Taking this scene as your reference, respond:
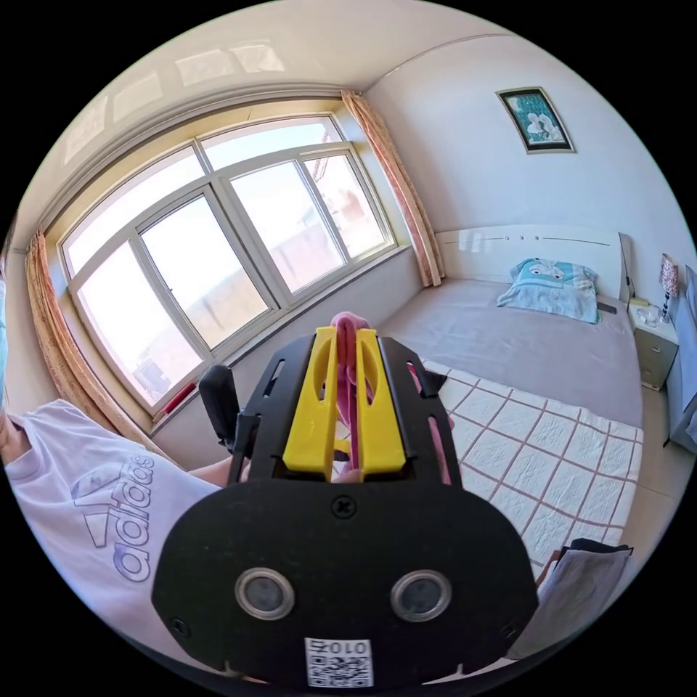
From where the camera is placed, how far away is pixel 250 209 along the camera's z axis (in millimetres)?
1385

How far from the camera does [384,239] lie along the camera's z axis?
221.4 cm

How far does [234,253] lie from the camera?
143.1 centimetres

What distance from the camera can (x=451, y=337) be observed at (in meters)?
1.36

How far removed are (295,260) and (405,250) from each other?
1182 mm

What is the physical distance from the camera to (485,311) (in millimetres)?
1401

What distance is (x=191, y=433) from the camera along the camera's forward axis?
1322 mm

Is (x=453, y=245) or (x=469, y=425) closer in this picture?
(x=469, y=425)

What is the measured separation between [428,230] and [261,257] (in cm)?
176.2

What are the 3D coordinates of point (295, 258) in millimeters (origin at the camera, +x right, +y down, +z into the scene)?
(-507, -897, 1721)

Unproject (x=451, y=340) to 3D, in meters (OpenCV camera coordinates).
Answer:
(0.711, -0.110, 1.339)

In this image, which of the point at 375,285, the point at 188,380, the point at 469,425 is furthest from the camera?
the point at 375,285

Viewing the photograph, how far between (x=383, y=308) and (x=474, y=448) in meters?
1.59

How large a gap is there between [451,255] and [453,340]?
1309mm

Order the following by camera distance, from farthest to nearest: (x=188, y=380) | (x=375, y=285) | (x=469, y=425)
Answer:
(x=375, y=285) > (x=188, y=380) > (x=469, y=425)

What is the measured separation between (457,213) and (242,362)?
2509mm

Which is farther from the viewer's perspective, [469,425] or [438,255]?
[438,255]

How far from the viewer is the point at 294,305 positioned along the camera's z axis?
1748mm

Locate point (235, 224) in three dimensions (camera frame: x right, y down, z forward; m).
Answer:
(-0.954, -1.088, 1.339)

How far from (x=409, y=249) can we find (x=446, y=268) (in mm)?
522

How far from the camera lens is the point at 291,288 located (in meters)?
1.77

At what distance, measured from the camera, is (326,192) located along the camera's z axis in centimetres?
172.2

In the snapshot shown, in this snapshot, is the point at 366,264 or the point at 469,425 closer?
the point at 469,425
